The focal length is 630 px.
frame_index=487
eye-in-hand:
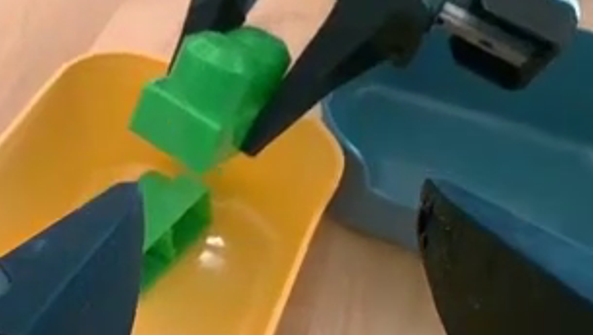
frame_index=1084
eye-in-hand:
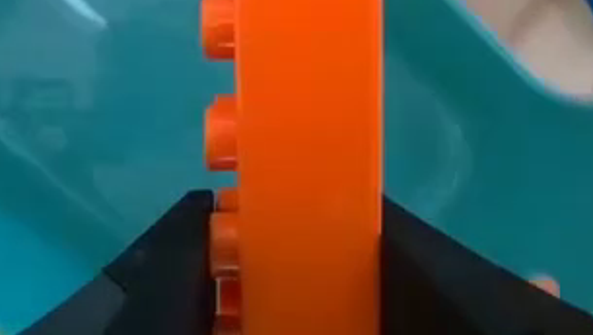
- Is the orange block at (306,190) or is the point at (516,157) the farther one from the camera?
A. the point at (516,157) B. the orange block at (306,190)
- A. the point at (516,157)
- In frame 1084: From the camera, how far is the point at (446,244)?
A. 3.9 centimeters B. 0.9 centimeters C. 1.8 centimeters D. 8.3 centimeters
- D. 8.3 centimeters
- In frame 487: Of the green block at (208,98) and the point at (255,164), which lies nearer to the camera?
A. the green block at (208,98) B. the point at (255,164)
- A. the green block at (208,98)
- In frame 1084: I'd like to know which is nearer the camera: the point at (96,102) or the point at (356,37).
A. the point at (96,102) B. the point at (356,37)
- B. the point at (356,37)
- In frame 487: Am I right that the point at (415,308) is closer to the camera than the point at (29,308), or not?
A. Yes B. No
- B. No
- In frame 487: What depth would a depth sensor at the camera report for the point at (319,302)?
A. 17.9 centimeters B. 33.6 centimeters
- B. 33.6 centimeters
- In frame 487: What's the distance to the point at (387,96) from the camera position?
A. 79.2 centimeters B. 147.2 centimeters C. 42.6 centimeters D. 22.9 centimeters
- C. 42.6 centimeters
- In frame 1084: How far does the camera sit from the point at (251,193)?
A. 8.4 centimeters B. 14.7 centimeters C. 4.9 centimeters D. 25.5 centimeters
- A. 8.4 centimeters
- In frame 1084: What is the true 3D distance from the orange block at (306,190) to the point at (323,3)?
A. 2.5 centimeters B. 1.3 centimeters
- A. 2.5 centimeters
